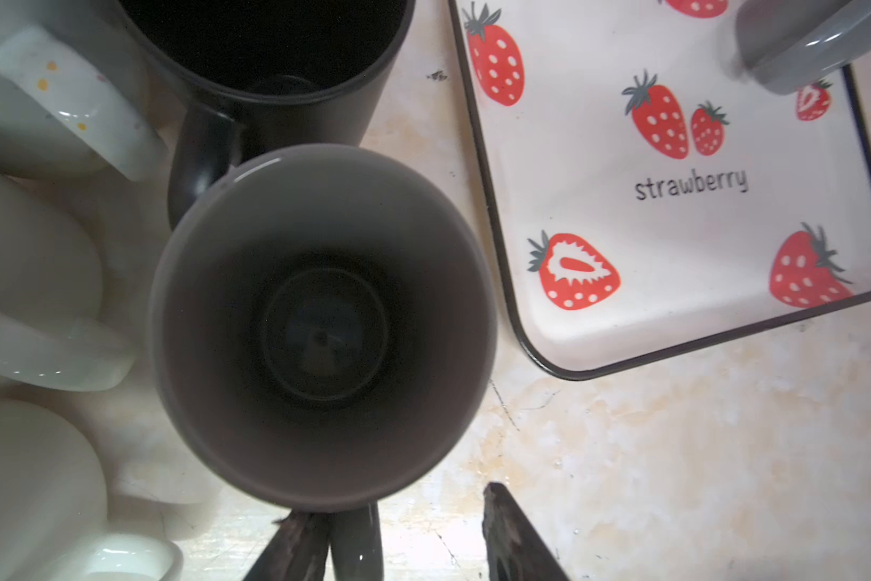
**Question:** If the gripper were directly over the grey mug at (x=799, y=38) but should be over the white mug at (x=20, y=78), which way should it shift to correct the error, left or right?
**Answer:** Left

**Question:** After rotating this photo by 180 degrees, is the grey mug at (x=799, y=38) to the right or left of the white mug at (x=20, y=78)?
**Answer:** Left

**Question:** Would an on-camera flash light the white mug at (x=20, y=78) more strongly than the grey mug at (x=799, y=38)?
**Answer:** Yes

